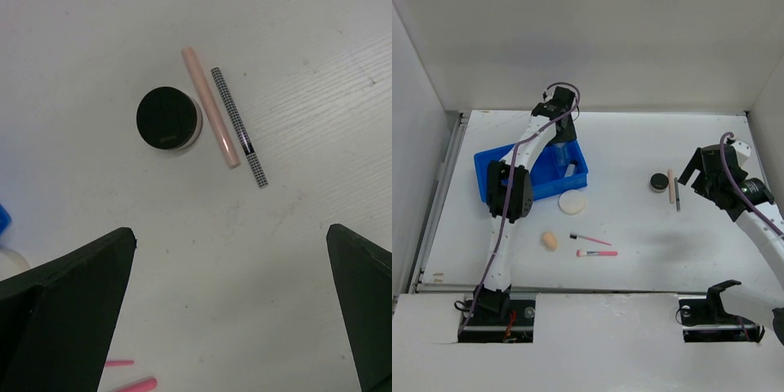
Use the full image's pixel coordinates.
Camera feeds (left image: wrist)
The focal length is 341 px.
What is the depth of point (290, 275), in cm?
34.0
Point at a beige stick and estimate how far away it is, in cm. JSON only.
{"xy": [210, 108], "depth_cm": 34.3}
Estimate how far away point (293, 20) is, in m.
0.327
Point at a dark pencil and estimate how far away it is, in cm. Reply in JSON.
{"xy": [240, 128], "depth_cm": 34.0}
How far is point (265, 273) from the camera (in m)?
0.345
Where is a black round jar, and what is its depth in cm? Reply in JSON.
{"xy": [167, 119], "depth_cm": 33.0}
